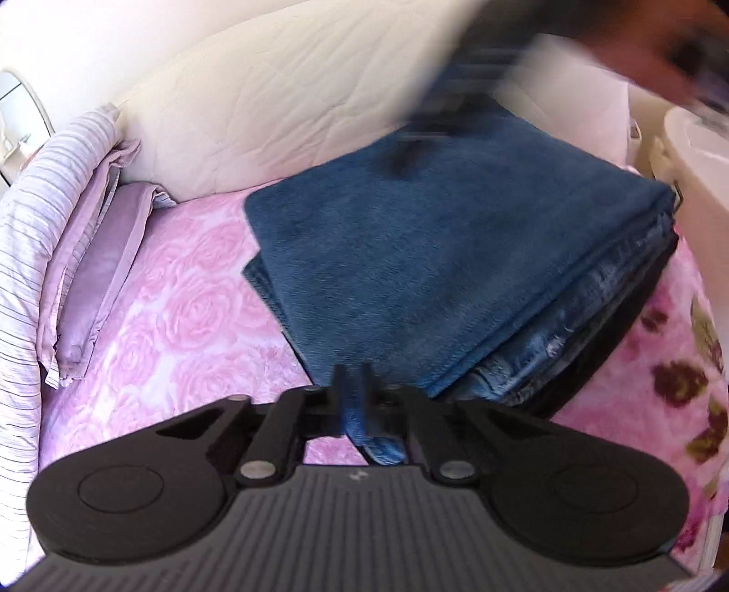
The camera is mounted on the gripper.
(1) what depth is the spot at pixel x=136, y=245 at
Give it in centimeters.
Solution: Close to 56.1 centimeters.
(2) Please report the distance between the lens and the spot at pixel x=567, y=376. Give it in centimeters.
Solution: 20.7 centimeters from the camera.
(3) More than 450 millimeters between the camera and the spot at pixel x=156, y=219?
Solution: Yes
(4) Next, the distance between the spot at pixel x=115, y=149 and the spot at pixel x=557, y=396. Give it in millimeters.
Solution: It's about 777 millimeters.
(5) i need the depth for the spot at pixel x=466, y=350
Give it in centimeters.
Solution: 15.4 centimeters.
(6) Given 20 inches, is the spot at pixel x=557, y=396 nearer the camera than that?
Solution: Yes
